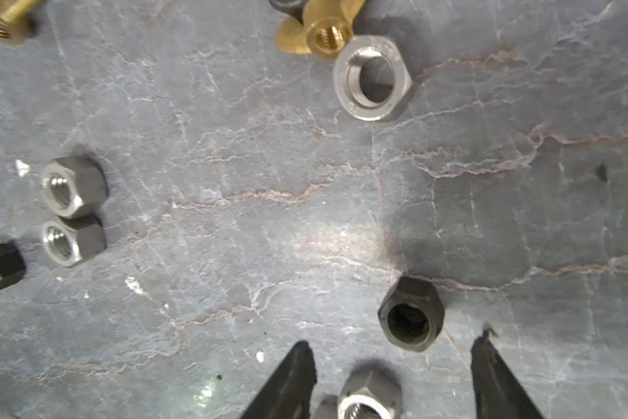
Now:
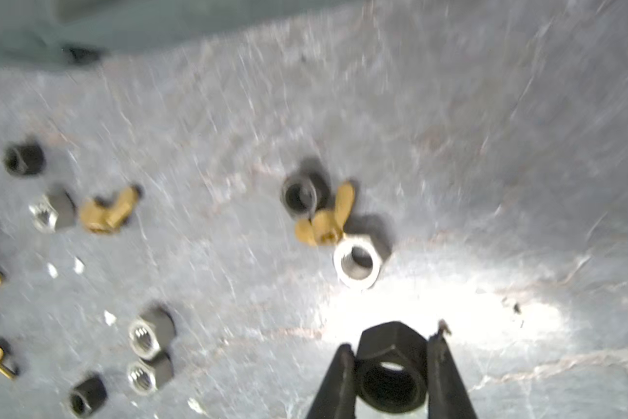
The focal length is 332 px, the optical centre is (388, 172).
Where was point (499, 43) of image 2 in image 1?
out of view
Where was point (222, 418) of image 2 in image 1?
[167, 302]
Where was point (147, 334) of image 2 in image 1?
[65, 185]
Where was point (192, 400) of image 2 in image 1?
[130, 278]
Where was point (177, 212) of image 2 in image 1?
[107, 15]
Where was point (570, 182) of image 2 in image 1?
out of view
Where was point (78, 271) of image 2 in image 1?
out of view
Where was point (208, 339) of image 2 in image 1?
[150, 201]
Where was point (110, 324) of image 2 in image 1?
[23, 176]
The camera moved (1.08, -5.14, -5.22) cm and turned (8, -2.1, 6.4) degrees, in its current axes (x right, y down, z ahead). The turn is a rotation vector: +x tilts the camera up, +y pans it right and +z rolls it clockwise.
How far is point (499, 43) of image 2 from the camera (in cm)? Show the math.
Match in image 1: out of view, so can't triangulate
Estimated depth: about 13.9 cm
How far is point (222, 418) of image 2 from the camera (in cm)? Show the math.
Match in image 1: (167, 302)
Lens distortion: small, but non-square pixels can throw off triangulation
Estimated depth: about 21.0 cm
